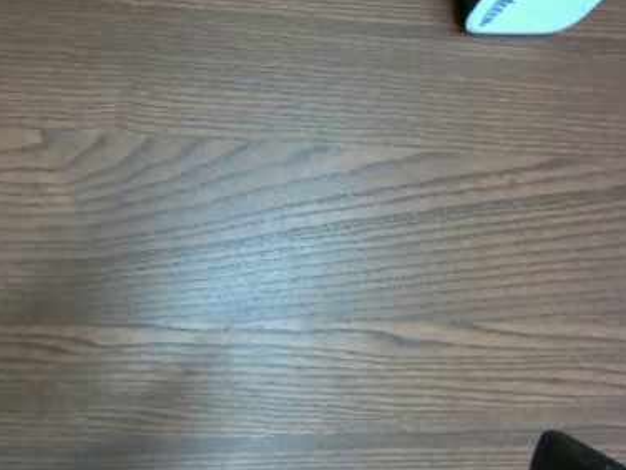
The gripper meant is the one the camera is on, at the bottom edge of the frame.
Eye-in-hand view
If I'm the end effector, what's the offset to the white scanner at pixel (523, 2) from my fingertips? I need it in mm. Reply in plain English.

That's 190 mm to the right, 76 mm up and 328 mm forward.

